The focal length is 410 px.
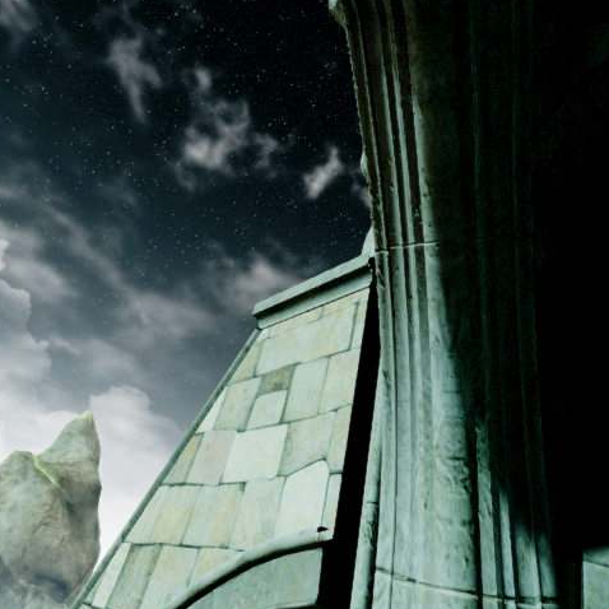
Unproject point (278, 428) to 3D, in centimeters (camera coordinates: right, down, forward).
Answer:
(-17, 84, 272)

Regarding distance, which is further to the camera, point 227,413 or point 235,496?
point 227,413

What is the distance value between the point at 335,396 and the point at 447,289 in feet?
4.47

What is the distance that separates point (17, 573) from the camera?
108 feet

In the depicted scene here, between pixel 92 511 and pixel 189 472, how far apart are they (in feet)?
150

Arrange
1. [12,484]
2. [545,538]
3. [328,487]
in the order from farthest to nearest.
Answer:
[12,484] → [328,487] → [545,538]

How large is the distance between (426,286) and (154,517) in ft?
9.29

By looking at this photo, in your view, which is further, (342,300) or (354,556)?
(342,300)

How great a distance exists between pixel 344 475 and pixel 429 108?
102 inches

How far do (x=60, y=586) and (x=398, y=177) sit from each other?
46365mm

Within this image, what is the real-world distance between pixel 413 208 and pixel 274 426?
1.88m

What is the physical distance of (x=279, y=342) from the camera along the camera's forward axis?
3388 mm

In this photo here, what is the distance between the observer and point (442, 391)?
1362mm

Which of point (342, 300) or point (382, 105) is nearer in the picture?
point (382, 105)

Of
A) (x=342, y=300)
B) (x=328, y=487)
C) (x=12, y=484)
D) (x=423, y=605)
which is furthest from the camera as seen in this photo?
(x=12, y=484)

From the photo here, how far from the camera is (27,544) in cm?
3427

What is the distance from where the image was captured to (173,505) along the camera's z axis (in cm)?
301

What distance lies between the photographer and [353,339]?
9.02 ft

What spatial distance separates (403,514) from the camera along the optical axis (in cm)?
144

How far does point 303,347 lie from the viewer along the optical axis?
310 cm

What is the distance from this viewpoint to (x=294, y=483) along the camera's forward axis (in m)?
2.33

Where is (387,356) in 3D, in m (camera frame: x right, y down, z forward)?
(0.35, 0.22, 1.65)

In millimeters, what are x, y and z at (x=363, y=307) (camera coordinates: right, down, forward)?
(429, 30, 2888)
